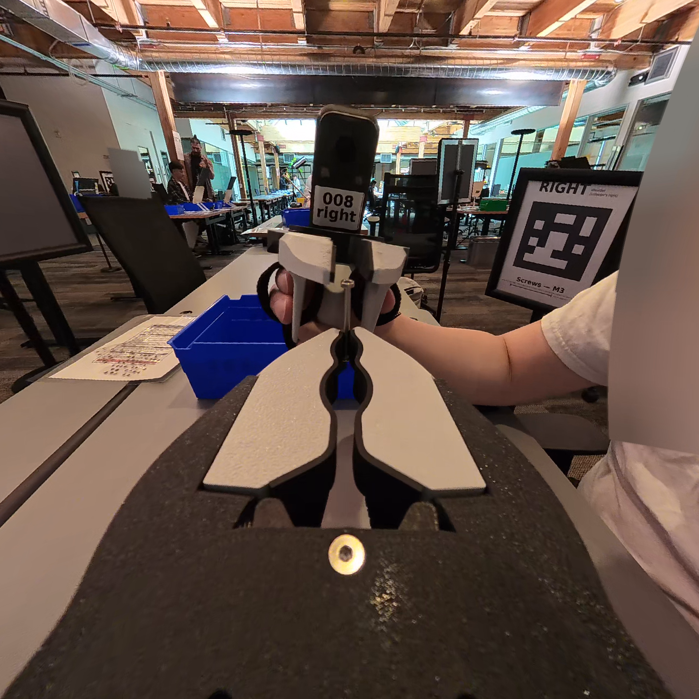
Prompt: What's the z-distance of the surface at (588, 321) from the camera? Round it. Use a full sentence.
Response: The distance from the camera to the surface at (588, 321) is 31 cm.

Prompt: Between the blue plastic bin at (226, 346) and the surface at (370, 298), which is at greater depth? Use a full sentence.
Response: Comparing the surface at (370, 298) and the blue plastic bin at (226, 346), the more distant object is the blue plastic bin at (226, 346).

Prompt: Between the grey table at (56, 435) and the surface at (214, 324), what's closest to the camera? Use a full sentence.
Response: Of the grey table at (56, 435) and the surface at (214, 324), the one in front from the camera's view is the grey table at (56, 435).

Prompt: which is deeper the surface at (647, 655) or the surface at (532, 47)
Use a full sentence.
Response: For the surface at (647, 655) versus the surface at (532, 47), the deeper object is the surface at (532, 47).

Prompt: Which is the more faraway one, the surface at (468, 637) or the surface at (68, 55)? Use a full sentence.
Response: Between the surface at (68, 55) and the surface at (468, 637), the one that lies farther from the camera is the surface at (68, 55).

Prompt: What distance separates the grey table at (56, 435) from the surface at (370, 298)? Round it. Use a full sentence.
Response: The estimated distance from the surface at (370, 298) to the grey table at (56, 435) is 48 cm.

Prompt: distance between the blue plastic bin at (226, 346) and the surface at (647, 655)? Round it. Use a full sentence.
Response: Measured point to point, the blue plastic bin at (226, 346) and the surface at (647, 655) are 47 cm apart.

Prompt: Measure how far the surface at (532, 47) and the surface at (468, 637) are from each other. Round it. Use a full sentence.
Response: Measured in 3D, the distance from the surface at (532, 47) to the surface at (468, 637) is 735 cm.

